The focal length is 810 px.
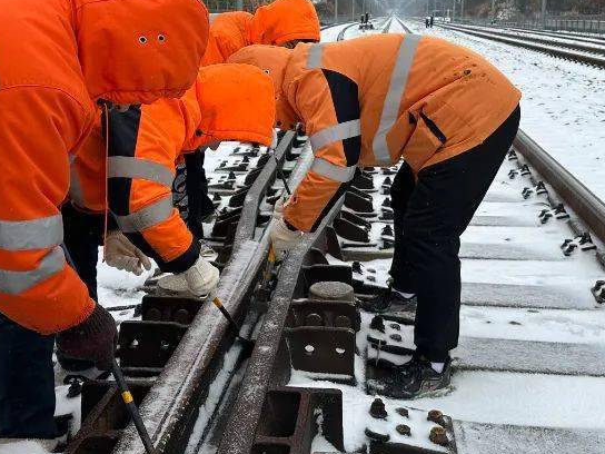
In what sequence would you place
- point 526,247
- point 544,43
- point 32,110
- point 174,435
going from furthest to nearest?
point 544,43 → point 526,247 → point 174,435 → point 32,110

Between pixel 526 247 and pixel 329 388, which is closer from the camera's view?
pixel 329 388

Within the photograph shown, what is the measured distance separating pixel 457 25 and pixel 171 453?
74479 mm

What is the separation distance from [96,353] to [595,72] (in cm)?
1667

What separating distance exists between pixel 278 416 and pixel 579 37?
140 ft

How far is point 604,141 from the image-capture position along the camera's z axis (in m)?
8.51

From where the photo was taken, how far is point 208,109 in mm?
3578

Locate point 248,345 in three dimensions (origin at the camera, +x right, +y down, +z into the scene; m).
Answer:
(-0.22, 0.48, 3.33)

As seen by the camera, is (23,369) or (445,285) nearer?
(23,369)

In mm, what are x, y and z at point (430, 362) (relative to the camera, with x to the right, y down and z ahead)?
(508, 530, 3246)

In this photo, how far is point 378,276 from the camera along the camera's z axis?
4.41 m

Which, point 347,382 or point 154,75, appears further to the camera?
point 347,382

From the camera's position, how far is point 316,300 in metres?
3.38

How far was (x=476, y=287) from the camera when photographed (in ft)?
13.9

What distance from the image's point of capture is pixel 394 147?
3.58m

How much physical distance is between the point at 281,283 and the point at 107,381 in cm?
109

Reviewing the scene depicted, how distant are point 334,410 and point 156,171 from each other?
1.01 meters

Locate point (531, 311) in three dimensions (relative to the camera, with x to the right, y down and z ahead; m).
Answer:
(1.10, 0.40, 3.94)

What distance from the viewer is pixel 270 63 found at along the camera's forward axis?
3970mm

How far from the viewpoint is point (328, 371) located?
3225 mm

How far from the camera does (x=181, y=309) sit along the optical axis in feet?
11.2

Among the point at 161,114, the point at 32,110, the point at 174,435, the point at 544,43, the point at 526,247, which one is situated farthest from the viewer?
the point at 544,43

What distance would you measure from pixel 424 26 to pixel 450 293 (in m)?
63.5
